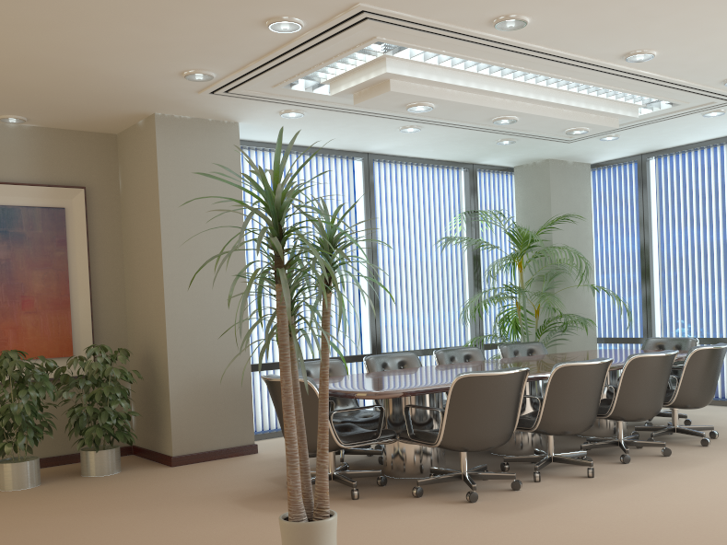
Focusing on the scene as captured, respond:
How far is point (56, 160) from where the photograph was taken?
24.7 ft

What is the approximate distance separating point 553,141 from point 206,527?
19.1 feet

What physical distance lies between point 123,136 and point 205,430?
9.30 ft

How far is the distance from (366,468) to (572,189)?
17.5ft

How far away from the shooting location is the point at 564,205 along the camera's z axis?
33.4 feet

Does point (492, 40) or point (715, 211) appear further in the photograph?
point (715, 211)

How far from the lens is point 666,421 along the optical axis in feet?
26.7

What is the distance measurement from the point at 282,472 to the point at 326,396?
320cm

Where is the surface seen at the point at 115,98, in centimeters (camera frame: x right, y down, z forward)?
(-195, -137, 662)

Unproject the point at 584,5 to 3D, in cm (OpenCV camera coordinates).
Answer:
(132, -159, 492)

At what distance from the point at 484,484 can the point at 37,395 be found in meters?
3.47

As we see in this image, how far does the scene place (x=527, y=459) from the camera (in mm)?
6024

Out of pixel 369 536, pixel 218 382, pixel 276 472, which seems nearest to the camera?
pixel 369 536

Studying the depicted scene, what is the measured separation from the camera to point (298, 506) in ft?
11.1

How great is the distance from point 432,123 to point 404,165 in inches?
72.5

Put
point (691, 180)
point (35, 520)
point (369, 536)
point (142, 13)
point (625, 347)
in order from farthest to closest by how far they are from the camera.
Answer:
point (625, 347) > point (691, 180) > point (35, 520) > point (142, 13) > point (369, 536)

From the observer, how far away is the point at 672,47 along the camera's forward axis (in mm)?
5785

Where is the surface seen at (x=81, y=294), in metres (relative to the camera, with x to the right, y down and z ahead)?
(-2.57, 0.20, 7.54)

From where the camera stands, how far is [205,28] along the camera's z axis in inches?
201

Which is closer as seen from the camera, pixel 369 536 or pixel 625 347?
pixel 369 536

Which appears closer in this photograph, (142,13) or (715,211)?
(142,13)

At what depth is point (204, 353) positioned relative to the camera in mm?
7231

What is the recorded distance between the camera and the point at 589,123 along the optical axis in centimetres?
731
